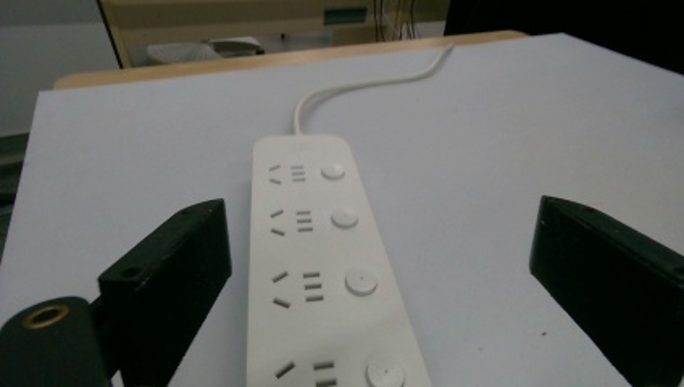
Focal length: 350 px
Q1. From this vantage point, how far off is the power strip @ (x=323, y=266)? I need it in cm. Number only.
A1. 17

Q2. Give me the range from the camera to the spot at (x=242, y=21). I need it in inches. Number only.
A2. 53

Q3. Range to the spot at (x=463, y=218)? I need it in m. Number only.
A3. 0.25

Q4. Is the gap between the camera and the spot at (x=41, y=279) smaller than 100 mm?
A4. no

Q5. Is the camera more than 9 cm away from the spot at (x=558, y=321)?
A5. yes

